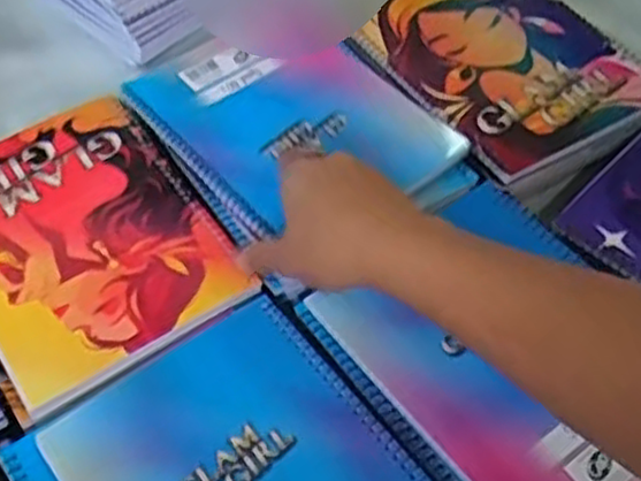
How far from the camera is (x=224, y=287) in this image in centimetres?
47.8

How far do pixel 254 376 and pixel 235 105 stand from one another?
20.8 cm

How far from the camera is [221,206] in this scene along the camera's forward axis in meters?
0.52

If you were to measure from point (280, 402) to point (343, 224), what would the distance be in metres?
0.10

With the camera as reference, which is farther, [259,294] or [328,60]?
[328,60]

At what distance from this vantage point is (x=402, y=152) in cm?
53.6

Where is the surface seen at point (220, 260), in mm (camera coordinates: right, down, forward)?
(-60, 12, 493)

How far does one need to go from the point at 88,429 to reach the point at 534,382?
230 millimetres

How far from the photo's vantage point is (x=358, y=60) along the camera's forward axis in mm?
594

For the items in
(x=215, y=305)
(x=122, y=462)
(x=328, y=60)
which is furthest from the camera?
(x=328, y=60)

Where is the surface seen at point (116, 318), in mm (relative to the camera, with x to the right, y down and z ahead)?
(-116, 44, 465)

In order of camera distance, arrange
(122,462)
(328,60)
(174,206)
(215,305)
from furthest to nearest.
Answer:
(328,60)
(174,206)
(215,305)
(122,462)

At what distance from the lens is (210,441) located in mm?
420

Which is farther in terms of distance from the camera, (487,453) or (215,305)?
(215,305)

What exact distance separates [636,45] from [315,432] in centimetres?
44.8

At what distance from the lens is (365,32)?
0.61 metres

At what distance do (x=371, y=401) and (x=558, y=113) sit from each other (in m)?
0.25

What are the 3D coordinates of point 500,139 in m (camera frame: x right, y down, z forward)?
(0.117, -0.065, 0.539)

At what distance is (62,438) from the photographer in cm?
42.3

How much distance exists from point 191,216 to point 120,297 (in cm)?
7.2

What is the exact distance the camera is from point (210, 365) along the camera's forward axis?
44.8 cm

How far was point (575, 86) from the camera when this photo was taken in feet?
1.87
